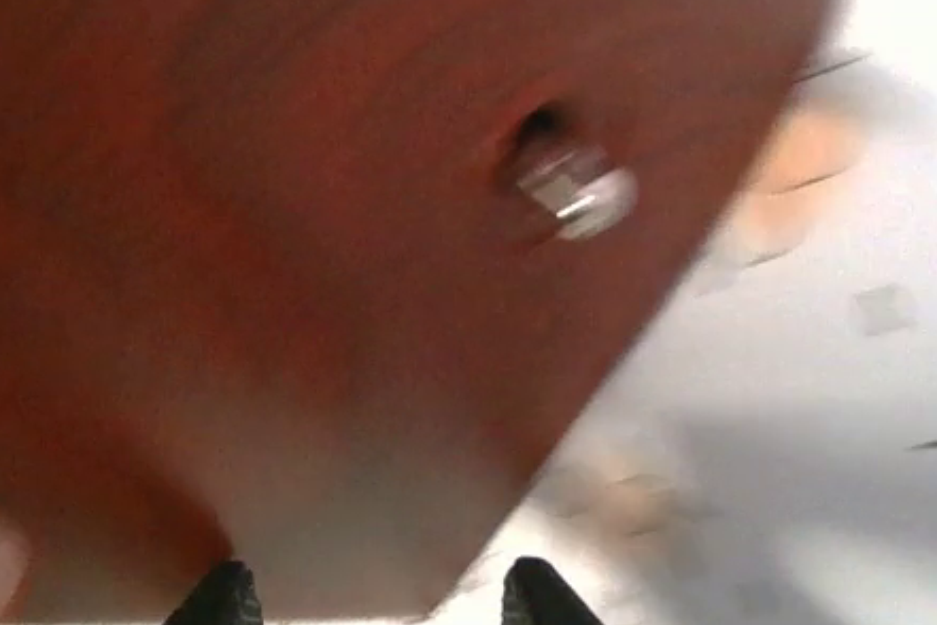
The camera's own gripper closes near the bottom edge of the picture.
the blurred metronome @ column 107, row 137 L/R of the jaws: left
